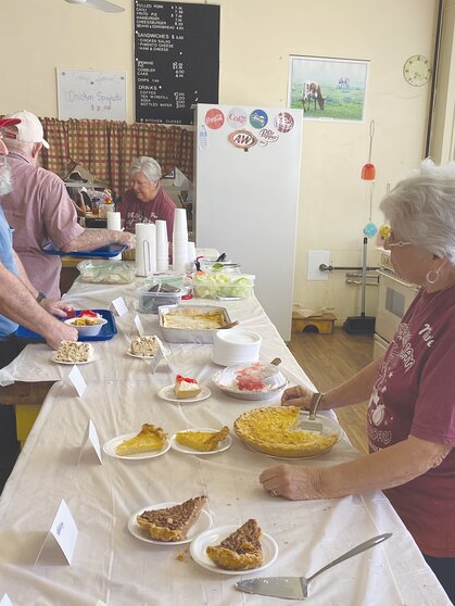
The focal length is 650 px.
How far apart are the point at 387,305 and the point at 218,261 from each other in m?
1.71

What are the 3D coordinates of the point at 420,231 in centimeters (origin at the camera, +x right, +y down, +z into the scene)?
(40, -15, 134)

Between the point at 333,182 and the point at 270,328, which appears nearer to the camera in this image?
the point at 270,328

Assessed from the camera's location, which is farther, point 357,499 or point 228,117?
point 228,117

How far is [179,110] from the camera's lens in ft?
18.9

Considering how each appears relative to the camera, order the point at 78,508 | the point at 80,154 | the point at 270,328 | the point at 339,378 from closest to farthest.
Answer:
1. the point at 78,508
2. the point at 270,328
3. the point at 339,378
4. the point at 80,154

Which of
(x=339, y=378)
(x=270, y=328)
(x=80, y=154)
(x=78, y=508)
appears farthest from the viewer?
(x=80, y=154)

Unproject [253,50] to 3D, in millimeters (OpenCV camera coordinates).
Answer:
(230, -2158, 5696)

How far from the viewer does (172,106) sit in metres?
5.74

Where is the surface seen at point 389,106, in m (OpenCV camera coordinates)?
(1.46, -1.75, 5.87)

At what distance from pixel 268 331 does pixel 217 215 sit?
300 cm

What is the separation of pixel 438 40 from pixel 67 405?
5.27 m

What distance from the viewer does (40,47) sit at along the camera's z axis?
218 inches

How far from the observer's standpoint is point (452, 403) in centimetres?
124

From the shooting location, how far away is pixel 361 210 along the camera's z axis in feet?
19.8

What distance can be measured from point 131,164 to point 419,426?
4.06 metres

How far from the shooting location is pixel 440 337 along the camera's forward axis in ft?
4.38

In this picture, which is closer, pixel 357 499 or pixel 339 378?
pixel 357 499

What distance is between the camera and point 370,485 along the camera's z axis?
1275mm

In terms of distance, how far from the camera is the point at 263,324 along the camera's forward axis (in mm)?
2704

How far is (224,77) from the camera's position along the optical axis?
574 cm

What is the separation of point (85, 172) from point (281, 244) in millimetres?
1812

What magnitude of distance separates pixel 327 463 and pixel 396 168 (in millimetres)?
4991
